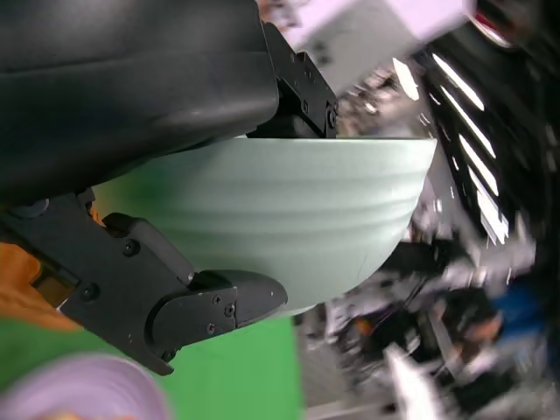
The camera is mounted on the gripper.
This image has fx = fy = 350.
How far is point (87,234) from where the picture was taken, in feet? The range from the camera to point (87,234) is 0.2 feet.
Of point (496,382) and point (343,360), which lies nearer to the camera? Comparing point (496,382) with point (343,360), the nearer to the camera is point (343,360).
Tell me how far it is between point (430,339) and point (248,101). Measure in feet. The direct distance between point (430,339) and point (248,101) works out to 11.1 feet.
Point (430,339) — depth, in feet? Looking through the camera, point (430,339) is about 9.8 feet away.
If I'm looking through this camera, how far away is point (25,346), in feet? The estimated depth of point (25,346) from the camera is 1.0 feet.
Checking: how far is point (383,91) from my camera right now, in feet? Point (383,91) sits 16.9 feet from the camera.
